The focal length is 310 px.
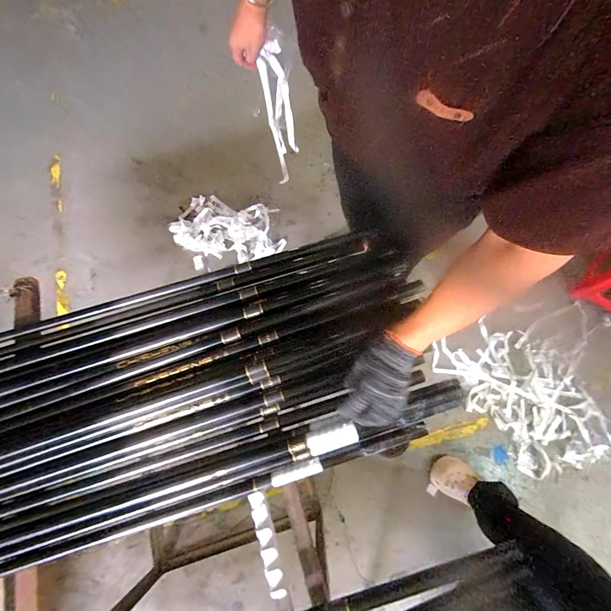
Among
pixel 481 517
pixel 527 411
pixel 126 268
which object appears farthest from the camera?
pixel 126 268

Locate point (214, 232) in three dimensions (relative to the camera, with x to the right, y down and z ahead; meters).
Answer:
(-0.375, -0.302, 1.297)

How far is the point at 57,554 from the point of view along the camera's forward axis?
52.0cm

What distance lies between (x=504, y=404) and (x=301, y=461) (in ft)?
2.964

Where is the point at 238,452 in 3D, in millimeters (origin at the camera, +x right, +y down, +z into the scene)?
(-118, 257, 549)

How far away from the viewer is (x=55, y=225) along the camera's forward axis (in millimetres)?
1364

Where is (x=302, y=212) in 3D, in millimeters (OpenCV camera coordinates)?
(-11, -398, 1337)

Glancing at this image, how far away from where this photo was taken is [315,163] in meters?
1.366

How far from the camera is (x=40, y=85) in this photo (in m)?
1.308

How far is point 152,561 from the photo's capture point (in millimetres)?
1013

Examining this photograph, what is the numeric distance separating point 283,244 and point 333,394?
873 millimetres

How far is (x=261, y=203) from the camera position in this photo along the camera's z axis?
135.3cm

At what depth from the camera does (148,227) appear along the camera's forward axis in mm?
1376

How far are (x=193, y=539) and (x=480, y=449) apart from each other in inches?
39.09

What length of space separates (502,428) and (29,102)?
7.098ft

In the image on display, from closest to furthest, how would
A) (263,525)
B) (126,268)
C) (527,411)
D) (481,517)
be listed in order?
(263,525), (481,517), (527,411), (126,268)

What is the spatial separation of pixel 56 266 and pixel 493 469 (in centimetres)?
183.4

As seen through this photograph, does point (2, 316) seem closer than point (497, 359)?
No

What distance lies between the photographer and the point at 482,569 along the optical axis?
0.473 meters

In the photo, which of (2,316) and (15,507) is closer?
(15,507)

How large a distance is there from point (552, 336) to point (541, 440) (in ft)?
1.241

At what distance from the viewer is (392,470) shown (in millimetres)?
1071

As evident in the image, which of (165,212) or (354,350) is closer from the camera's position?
(354,350)
